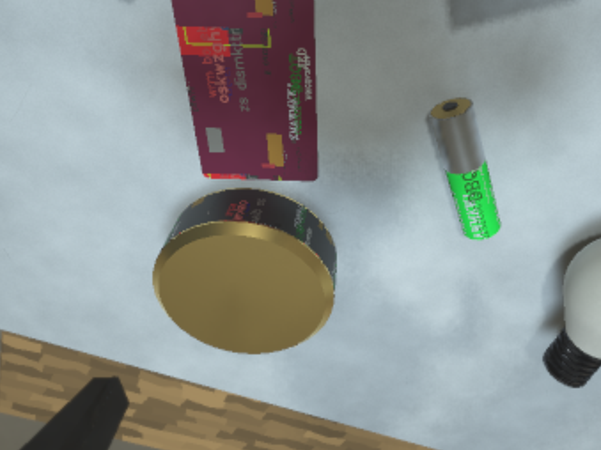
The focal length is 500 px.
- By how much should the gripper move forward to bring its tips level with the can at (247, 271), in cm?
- 10.3 cm.
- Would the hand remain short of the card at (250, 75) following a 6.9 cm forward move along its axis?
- Yep.
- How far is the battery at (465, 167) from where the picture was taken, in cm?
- 21.1 cm.
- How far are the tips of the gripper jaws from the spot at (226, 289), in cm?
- 13.9 cm.
